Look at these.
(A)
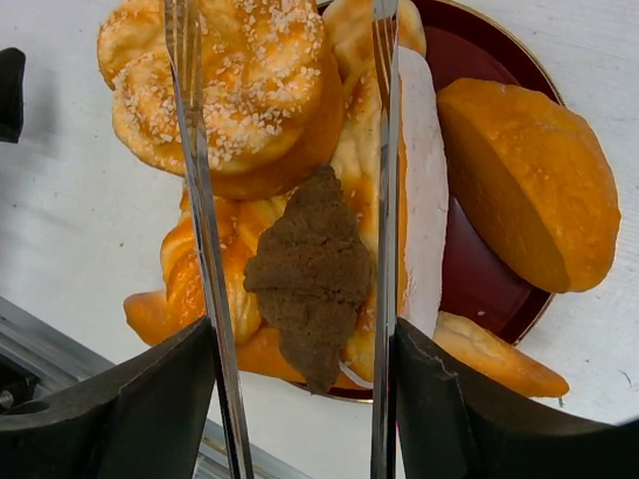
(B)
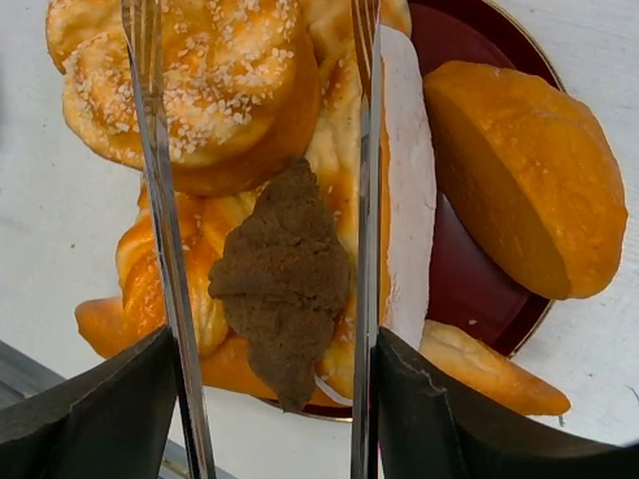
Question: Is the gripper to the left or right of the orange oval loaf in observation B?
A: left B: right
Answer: A

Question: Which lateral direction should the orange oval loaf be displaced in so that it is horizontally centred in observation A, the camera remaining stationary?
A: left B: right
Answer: A

